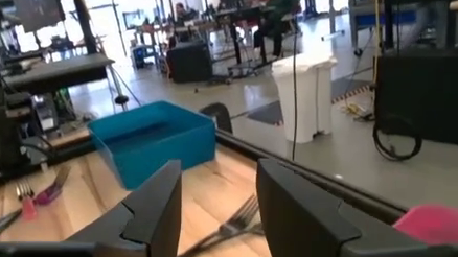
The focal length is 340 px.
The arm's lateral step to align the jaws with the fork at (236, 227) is 43 millimeters to the right.
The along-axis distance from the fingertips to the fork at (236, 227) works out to 235 millimeters.
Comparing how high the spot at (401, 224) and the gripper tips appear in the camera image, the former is lower.
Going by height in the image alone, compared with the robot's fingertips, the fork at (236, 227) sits lower.
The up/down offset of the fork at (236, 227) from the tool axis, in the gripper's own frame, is 212 millimeters down.
